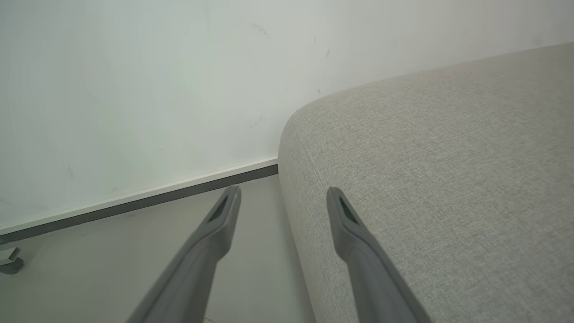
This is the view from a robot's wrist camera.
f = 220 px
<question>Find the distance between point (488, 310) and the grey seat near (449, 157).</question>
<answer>About 12.9 centimeters</answer>
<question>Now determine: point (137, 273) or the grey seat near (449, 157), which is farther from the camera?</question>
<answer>Point (137, 273)</answer>
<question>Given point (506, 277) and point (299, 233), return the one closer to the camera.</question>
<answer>Point (506, 277)</answer>
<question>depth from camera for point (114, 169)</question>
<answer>About 63.3 centimeters</answer>
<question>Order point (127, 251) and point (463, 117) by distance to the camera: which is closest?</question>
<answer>Point (463, 117)</answer>
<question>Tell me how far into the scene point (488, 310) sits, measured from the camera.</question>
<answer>About 12.2 centimeters</answer>
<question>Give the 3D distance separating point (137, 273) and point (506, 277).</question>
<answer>About 70.9 centimeters</answer>
